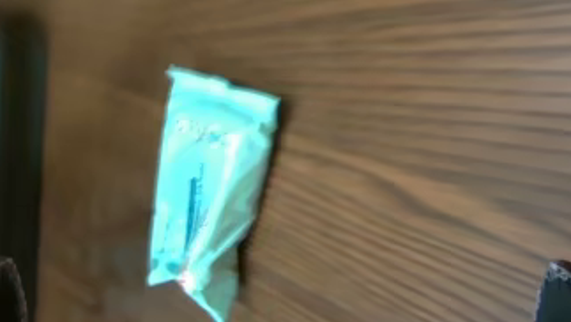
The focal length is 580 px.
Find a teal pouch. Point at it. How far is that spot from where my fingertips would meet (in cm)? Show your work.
Where the fingertips would meet: at (274, 293), depth ≈ 9.5 cm
Teal pouch: at (220, 122), depth ≈ 30.1 cm
Ahead = object depth − fingertip depth = 30.1 − 9.5 = 20.6 cm
Right of the fingertips ≈ -2.9 cm
Down from the fingertips ≈ -1.4 cm
Total distance = √(ahead² + right² + down²) = √(20.6² + (-2.9)² + (-1.4)²) = 20.9 cm
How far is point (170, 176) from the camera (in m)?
0.329
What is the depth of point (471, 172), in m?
0.230
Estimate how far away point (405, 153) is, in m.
0.250
